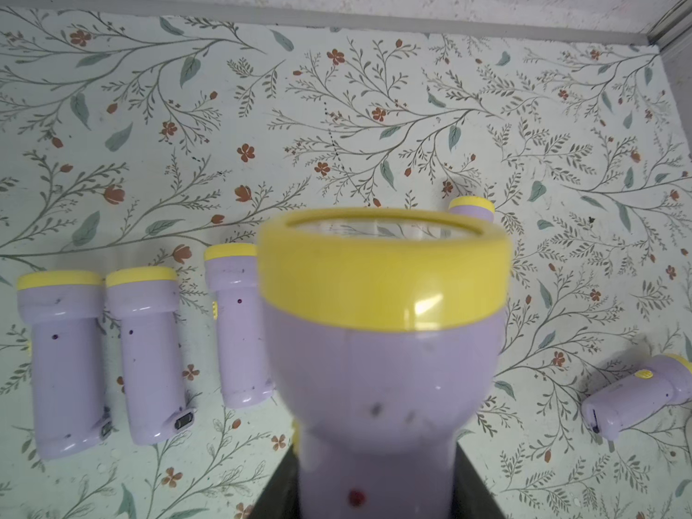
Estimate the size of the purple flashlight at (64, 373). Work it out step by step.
Actual size ≈ 11.6 cm
Edges: (58, 271), (70, 453)
Apparent size = √((70 - 58)² + (453 - 271)²) = 182 px
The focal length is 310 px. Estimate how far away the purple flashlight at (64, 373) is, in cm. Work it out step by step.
Depth = focal length × actual size / apparent size = 310 × 11.6 / 182 = 19.8 cm
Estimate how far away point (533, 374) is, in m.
0.32
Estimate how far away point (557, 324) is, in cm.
33.9
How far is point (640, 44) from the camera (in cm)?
47.2
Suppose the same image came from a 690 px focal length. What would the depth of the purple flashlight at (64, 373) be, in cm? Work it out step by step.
Depth = focal length × actual size / apparent size = 690 × 11.6 / 182 = 44.0 cm
